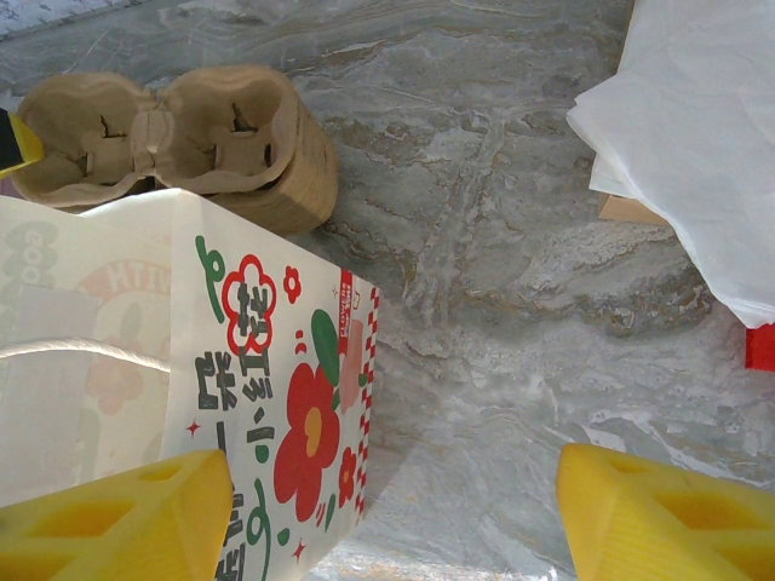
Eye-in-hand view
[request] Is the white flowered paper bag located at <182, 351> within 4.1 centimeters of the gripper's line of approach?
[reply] No
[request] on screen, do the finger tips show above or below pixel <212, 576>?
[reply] The finger tips appear above pixel <212, 576> in the picture.
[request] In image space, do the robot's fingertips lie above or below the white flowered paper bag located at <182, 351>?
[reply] The robot's fingertips appear below the white flowered paper bag located at <182, 351> in the image.
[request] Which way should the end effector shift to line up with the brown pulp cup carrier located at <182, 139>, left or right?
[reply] Pretty sure it's left.
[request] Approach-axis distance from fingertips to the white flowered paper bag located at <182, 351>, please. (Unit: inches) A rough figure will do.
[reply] About 4 inches.
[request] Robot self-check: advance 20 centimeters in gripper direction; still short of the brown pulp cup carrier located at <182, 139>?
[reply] Yes
